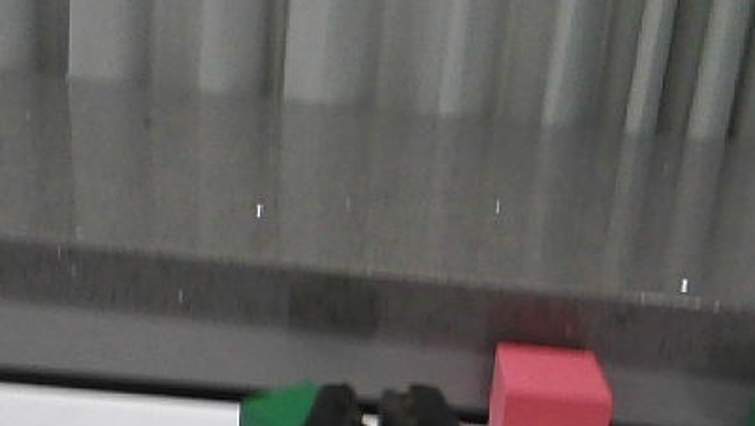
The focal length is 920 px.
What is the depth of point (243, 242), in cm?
60.7
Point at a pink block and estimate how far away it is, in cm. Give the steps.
Location: (552, 398)
Edge pixels: (491, 413), (609, 425)
Size in the image = √((609 - 491)² + (425 - 413)²) = 119 px
True size ≈ 6.6 cm
Distance = focal length × true size / size in the image = 920 × 6.6 / 119 = 51.0 cm
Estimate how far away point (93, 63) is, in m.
1.171
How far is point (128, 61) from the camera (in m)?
1.181
